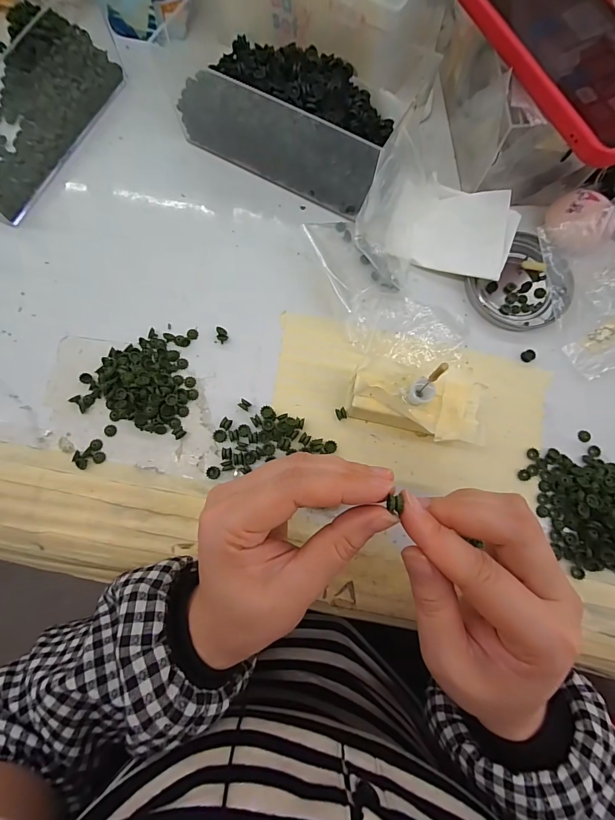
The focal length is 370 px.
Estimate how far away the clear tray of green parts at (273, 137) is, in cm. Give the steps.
Edges: (187, 79), (375, 167)
True size ~ 16.1 cm
Apparent size = sqrt((375 - 187)**2 + (167 - 79)**2) = 208 px
Distance from the camera = focal length * true size / apparent size = 370 * 16.1 / 208 = 28.6 cm
